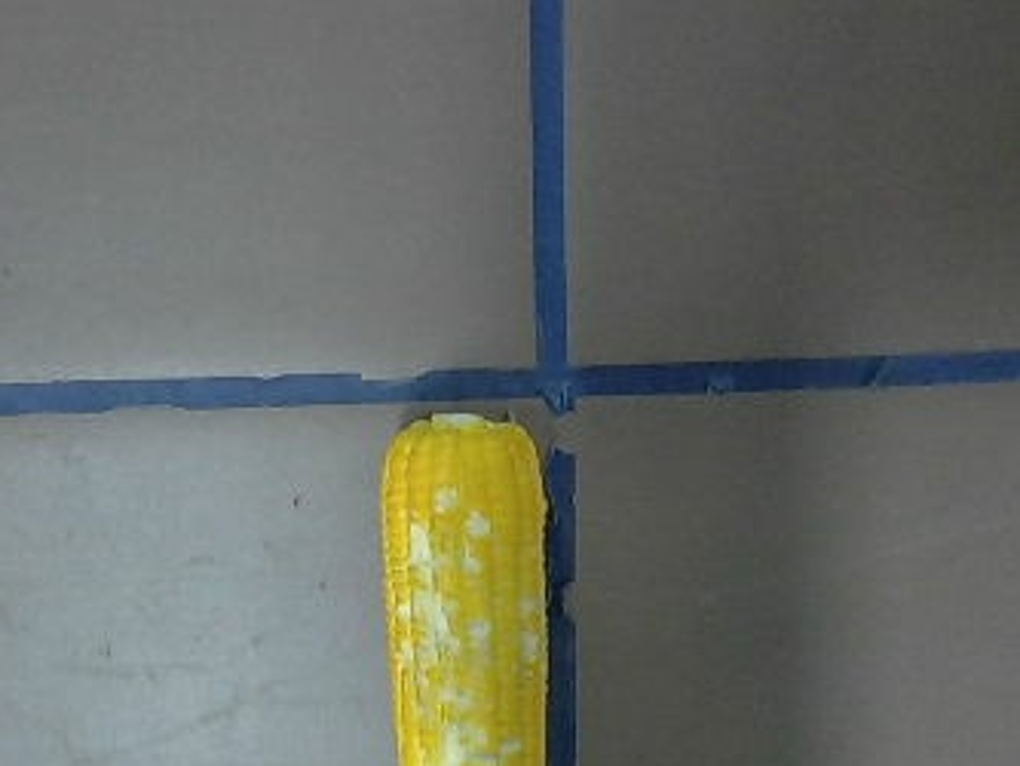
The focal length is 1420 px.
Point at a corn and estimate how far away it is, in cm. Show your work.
Position in the image: (460, 473)
Opposite edges: (396, 692), (543, 692)
Size in pixels = 543 - 396 = 147 px
True size ~ 4.5 cm
Distance from the camera = focal length * true size / size in pixels = 1420 * 4.5 / 147 = 43.5 cm
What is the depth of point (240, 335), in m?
0.45
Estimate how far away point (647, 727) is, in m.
0.48
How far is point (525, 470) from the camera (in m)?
0.42
